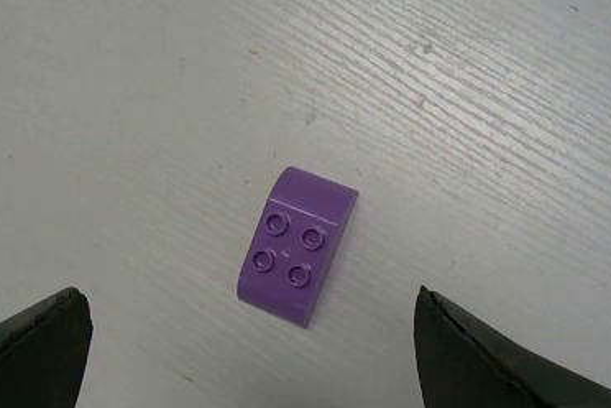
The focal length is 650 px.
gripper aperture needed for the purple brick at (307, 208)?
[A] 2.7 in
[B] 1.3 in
B
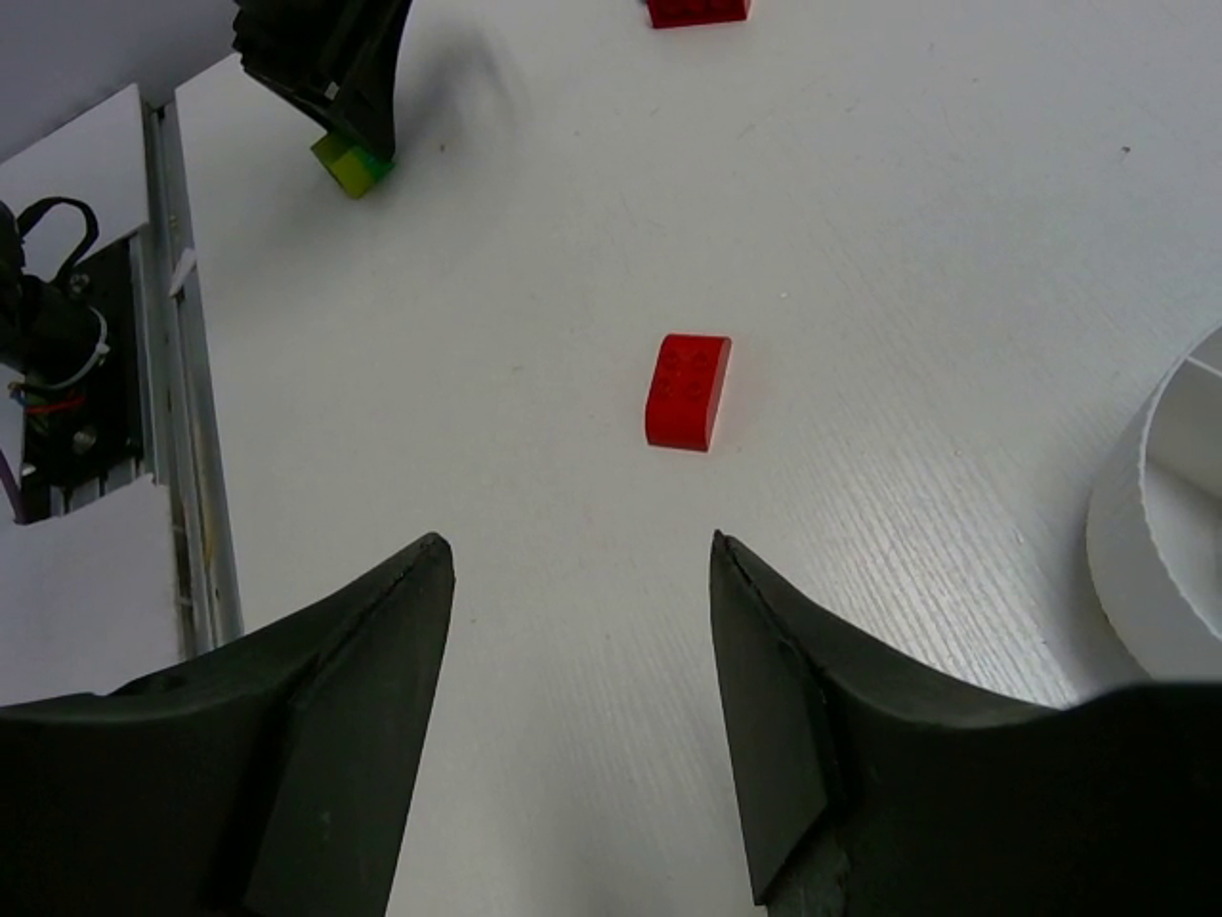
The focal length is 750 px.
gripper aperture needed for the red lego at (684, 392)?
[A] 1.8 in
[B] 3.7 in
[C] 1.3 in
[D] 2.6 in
C
